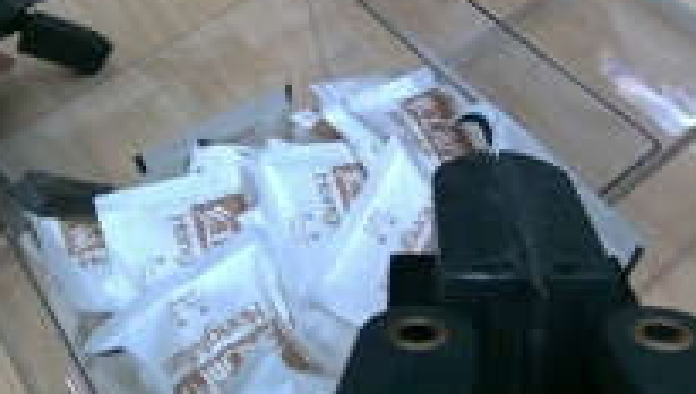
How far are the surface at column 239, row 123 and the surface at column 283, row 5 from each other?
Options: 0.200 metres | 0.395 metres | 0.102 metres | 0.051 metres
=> 0.051 metres
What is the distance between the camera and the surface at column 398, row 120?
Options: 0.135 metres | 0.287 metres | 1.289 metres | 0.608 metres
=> 0.287 metres
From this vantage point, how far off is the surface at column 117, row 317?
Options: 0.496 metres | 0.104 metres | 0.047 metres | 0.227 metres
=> 0.227 metres
